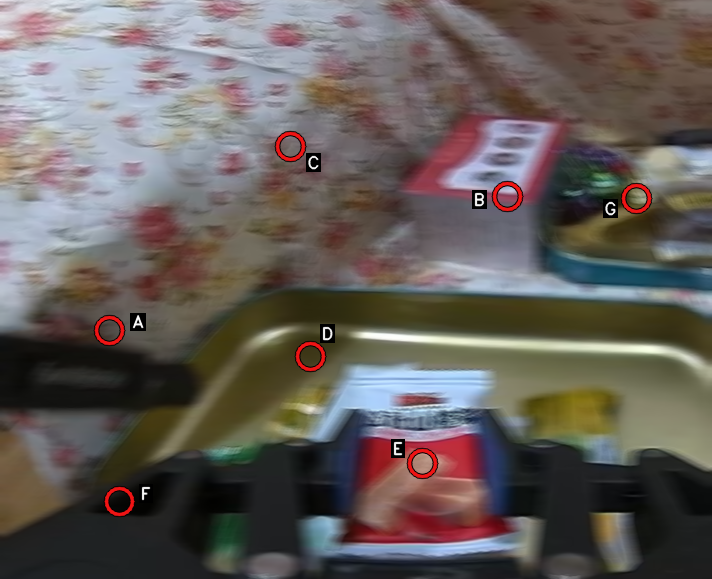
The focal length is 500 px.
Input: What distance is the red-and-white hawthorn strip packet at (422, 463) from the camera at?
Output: 0.120 meters
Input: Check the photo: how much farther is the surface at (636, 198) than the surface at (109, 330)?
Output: 0.046 meters
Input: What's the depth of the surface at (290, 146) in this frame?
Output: 0.323 meters
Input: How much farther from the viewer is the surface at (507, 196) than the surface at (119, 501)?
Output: 0.250 meters
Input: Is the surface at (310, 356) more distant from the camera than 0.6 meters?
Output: no
